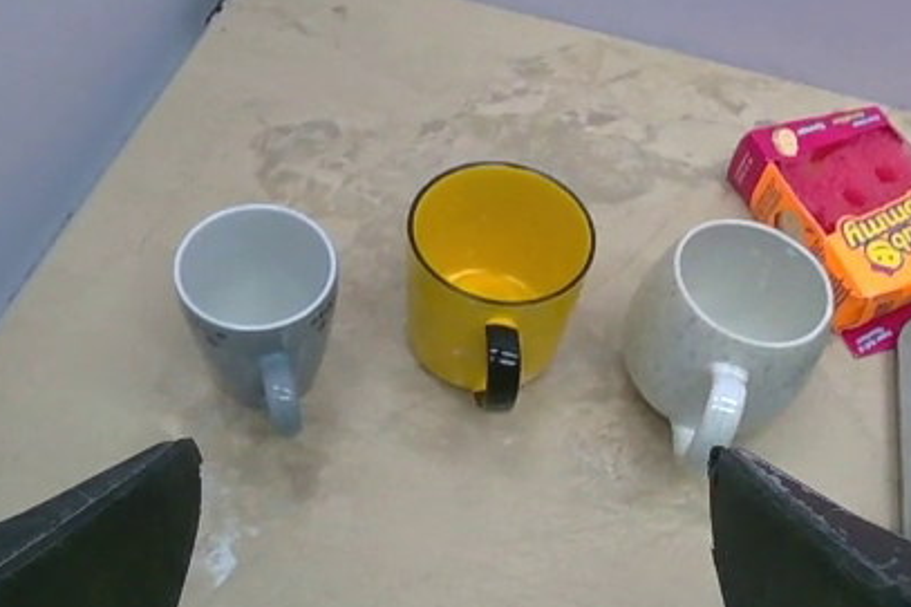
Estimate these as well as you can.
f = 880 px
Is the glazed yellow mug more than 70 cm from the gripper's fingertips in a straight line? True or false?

false

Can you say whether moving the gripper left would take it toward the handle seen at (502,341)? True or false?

false

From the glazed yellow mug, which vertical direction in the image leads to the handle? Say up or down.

down

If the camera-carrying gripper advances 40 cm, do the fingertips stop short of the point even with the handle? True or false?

false

